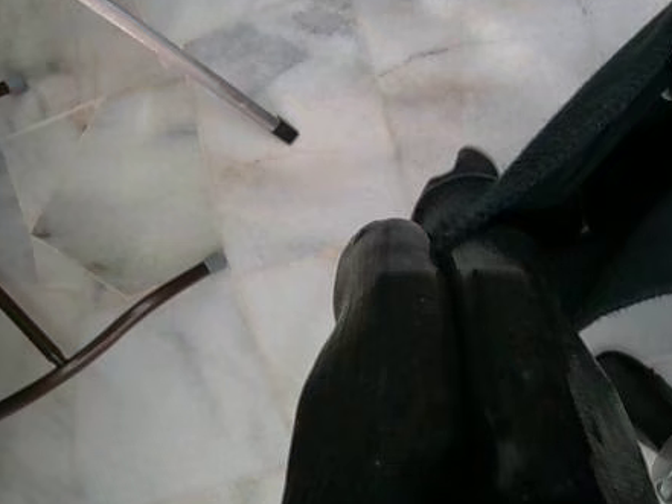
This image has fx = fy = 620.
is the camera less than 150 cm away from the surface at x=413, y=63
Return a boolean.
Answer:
true
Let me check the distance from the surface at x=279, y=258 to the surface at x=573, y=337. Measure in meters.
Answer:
0.764 m
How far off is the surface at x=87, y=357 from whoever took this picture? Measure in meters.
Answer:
0.787 m
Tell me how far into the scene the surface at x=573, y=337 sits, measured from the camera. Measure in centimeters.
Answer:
6.6 cm
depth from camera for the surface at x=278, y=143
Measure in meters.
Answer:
0.825 m
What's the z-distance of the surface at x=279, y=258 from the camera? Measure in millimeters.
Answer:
824 mm
